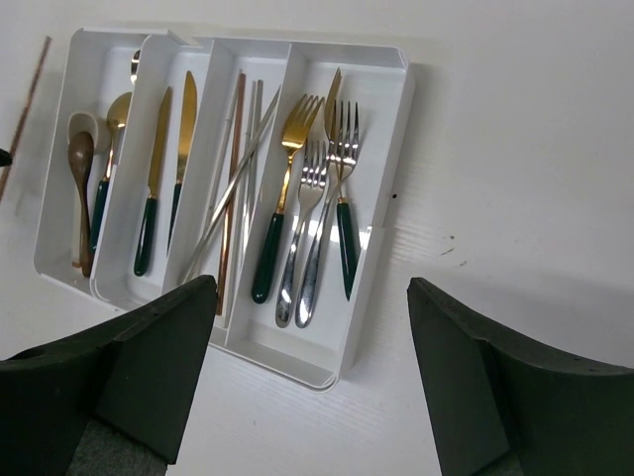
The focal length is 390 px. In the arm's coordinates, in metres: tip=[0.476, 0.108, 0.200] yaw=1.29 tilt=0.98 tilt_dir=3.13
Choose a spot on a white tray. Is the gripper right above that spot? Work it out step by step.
White tray: pixel (311, 356)
Where the gripper would land: (402, 271)
Offset right in the image ~ -0.078 m
Offset up in the image ~ -0.075 m
Image right, in the arm's axes = (cos(yaw), sin(yaw)) = (cos(1.29), sin(1.29)) = (0.277, 0.961)
Image up, in the arm's axes = (-sin(yaw), cos(yaw)) = (-0.961, 0.277)
Move = offset right * image right + offset up * image up = -0.078 * (0.277, 0.961) + (-0.075) * (-0.961, 0.277) = (0.050, -0.096) m
Goal = tip + move = (0.476, 0.108) + (0.050, -0.096) = (0.526, 0.012) m
Distance to move = sqrt(0.050**2 + (-0.096)**2) = 0.108 m
Lined up (within 0.02 m)? 0.108 >= 0.02, so no
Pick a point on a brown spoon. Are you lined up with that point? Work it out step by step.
Brown spoon: pixel (82, 146)
Where the gripper would land: (402, 271)
Offset right in the image ~ -0.331 m
Offset up in the image ~ 0.128 m
Image right, in the arm's axes = (cos(yaw), sin(yaw)) = (cos(1.29), sin(1.29)) = (0.277, 0.961)
Image up, in the arm's axes = (-sin(yaw), cos(yaw)) = (-0.961, 0.277)
Move = offset right * image right + offset up * image up = -0.331 * (0.277, 0.961) + 0.128 * (-0.961, 0.277) = (-0.215, -0.283) m
Goal = tip + move = (0.476, 0.108) + (-0.215, -0.283) = (0.261, -0.175) m
Distance to move = sqrt((-0.215)**2 + (-0.283)**2) = 0.355 m
Lined up (within 0.02 m)? 0.355 >= 0.02, so no
